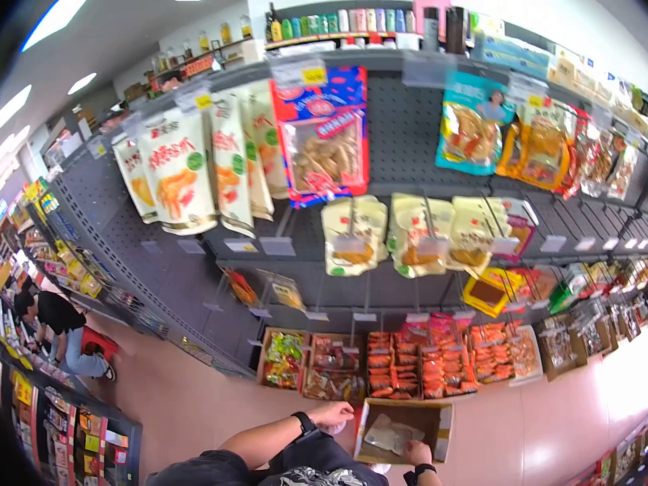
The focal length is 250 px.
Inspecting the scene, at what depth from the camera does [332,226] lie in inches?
22.83

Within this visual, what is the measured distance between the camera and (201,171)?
1.386 feet

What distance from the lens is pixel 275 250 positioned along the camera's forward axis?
0.488m

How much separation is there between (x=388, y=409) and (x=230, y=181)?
1.009 m

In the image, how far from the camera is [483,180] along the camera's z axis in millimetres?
536

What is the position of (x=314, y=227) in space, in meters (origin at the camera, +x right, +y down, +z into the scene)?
(-0.030, -0.047, 0.746)

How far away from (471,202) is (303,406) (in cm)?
121.7

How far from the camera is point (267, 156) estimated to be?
451 mm

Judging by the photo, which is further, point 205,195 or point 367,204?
point 367,204

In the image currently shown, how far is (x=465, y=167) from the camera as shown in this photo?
1.528 ft

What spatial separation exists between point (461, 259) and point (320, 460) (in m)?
0.624

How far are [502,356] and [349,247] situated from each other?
1.170 metres

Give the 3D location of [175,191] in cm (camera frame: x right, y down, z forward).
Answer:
(-29.5, -10.2, 42.2)

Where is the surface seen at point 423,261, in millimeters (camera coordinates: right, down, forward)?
(256, 47, 605)

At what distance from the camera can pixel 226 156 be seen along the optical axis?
0.374m

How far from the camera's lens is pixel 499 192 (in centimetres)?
53.2

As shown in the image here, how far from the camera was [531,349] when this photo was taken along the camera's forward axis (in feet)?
3.561

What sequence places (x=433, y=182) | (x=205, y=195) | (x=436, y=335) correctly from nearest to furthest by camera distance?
(x=205, y=195) → (x=433, y=182) → (x=436, y=335)

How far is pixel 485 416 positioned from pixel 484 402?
11.7 cm

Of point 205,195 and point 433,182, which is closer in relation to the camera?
point 205,195

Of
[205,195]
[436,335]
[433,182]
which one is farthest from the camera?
[436,335]

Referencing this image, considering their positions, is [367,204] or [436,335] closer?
[367,204]

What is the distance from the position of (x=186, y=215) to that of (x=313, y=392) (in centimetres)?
112.8
